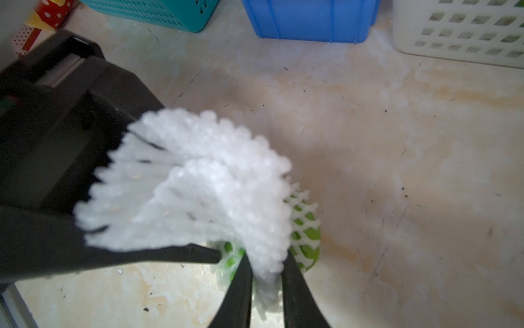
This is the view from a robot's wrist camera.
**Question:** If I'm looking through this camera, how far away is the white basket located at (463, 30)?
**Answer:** 12.2 cm.

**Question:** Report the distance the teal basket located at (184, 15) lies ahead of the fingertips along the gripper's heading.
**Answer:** About 20.8 cm along the axis.

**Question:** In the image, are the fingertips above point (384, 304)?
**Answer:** Yes.

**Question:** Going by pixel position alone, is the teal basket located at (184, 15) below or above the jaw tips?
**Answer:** The teal basket located at (184, 15) appears above the jaw tips in the 2D image.

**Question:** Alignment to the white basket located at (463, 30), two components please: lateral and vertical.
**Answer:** Correction is 13.2 cm to the right and 10.6 cm up.

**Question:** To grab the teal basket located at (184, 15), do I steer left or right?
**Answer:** For the teal basket located at (184, 15), it's left.

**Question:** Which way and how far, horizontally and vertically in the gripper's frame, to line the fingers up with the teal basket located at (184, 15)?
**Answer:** To center the teal basket located at (184, 15) on the tool axis, the gripper moves 9.9 cm to the left and 13.6 cm up.

